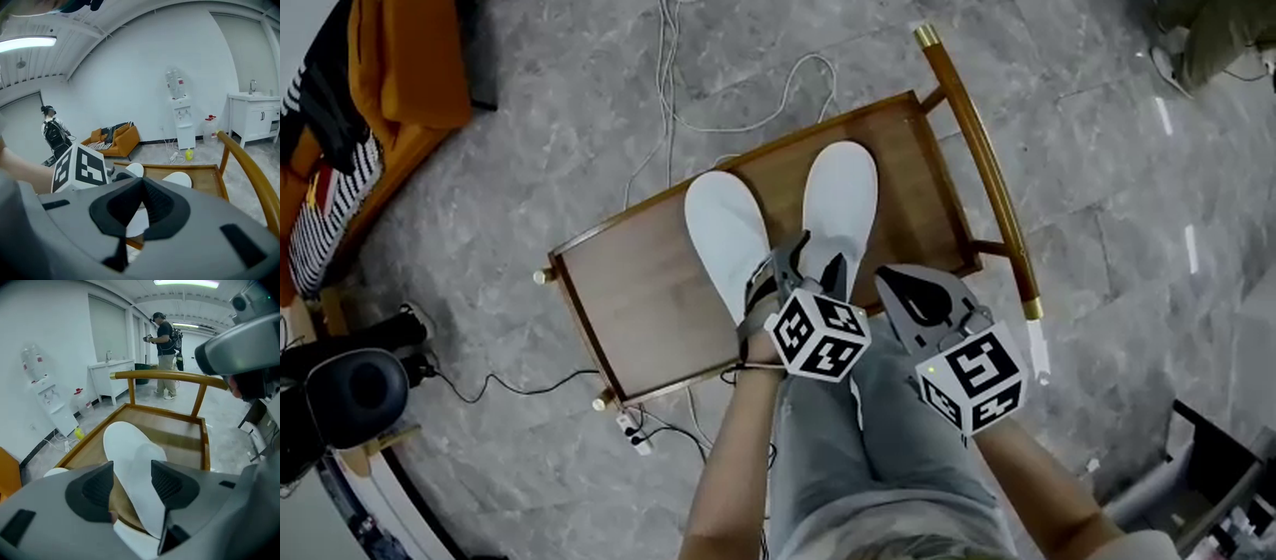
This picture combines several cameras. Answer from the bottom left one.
**Question:** The surface at (139, 385) vs the surface at (95, 361): is the first one farther from the camera? Reply YES or NO.
**Answer:** YES

**Question:** Compute the depth difference, the surface at (153, 403) minus the surface at (159, 372). (in millimetres) No need to be exact.
**Answer:** 1423 millimeters

**Question:** Compute the depth of the surface at (78, 428) in camera coordinates. (in millimetres) No need to be exact.
**Answer:** 886 millimeters

**Question:** Find the depth of the surface at (71, 431). (in millimetres) No need to be exact.
**Answer:** 1004 millimeters

**Question:** How far does the surface at (59, 400) lie from the point of view of this shot? (in millimetres) No need to be exact.
**Answer:** 745 millimeters

**Question:** how far away is the surface at (78, 428) from the surface at (71, 431)
(in millimetres) No need to be exact.
**Answer:** 266 millimeters

**Question:** Find the distance between the surface at (59, 400) and the surface at (95, 361). (in millimetres) No need to be exact.
**Answer:** 1025 millimeters

